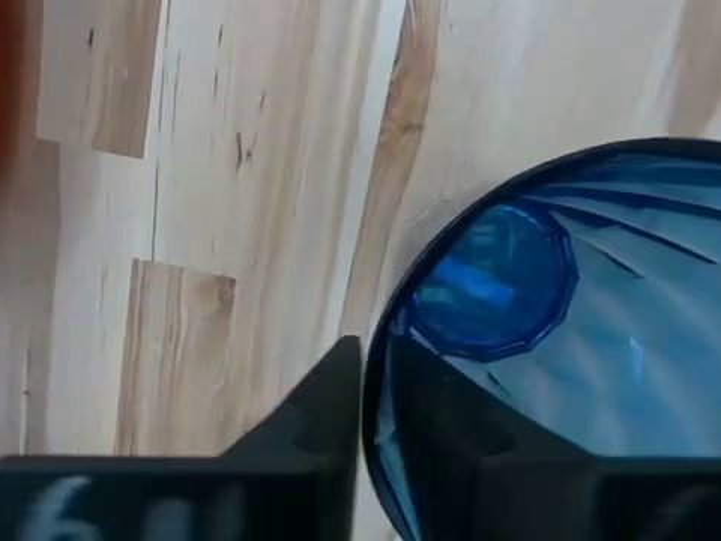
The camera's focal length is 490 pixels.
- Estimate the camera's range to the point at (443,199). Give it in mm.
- 184 millimetres
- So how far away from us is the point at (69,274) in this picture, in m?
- 0.19 metres
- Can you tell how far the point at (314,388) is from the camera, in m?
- 0.08 metres
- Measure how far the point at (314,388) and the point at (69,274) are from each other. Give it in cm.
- 16 centimetres
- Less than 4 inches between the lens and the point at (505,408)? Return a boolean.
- true
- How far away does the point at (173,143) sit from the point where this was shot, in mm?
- 180 millimetres
